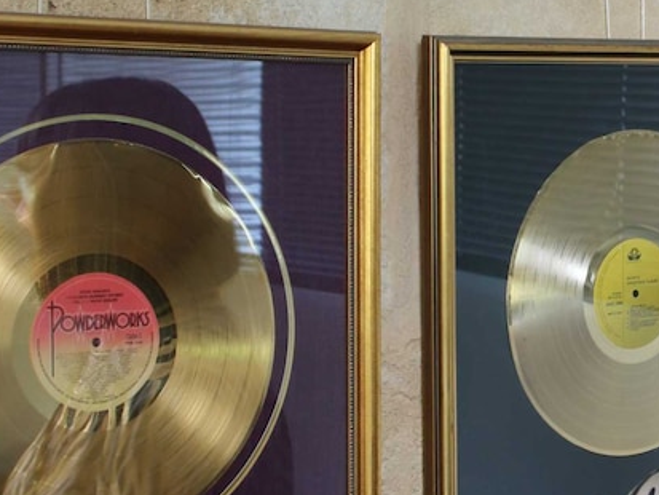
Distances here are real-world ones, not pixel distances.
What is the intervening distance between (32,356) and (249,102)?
302 millimetres

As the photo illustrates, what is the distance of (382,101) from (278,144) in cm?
14

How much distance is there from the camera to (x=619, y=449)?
157cm

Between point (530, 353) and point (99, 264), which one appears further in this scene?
point (530, 353)

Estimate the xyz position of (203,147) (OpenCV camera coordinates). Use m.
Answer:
(-0.11, -0.09, 1.29)

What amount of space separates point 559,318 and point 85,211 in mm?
542

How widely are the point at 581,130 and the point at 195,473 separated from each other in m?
0.56

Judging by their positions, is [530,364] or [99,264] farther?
[530,364]

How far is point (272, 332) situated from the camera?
4.38 feet

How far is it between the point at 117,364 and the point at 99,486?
0.35 ft

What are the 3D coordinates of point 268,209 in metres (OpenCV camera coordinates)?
(-0.06, -0.03, 1.32)

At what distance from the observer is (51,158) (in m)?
1.23

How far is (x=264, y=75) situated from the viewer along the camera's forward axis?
1.32m

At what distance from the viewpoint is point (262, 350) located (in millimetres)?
1330

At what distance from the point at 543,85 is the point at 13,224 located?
0.58 metres

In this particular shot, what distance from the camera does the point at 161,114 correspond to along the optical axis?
1.28 metres

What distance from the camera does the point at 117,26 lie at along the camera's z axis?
1.25 metres

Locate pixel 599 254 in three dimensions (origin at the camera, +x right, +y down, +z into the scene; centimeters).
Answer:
(30, 1, 154)

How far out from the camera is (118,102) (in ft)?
4.13

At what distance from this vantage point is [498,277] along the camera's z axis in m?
1.46

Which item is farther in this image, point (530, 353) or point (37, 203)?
point (530, 353)
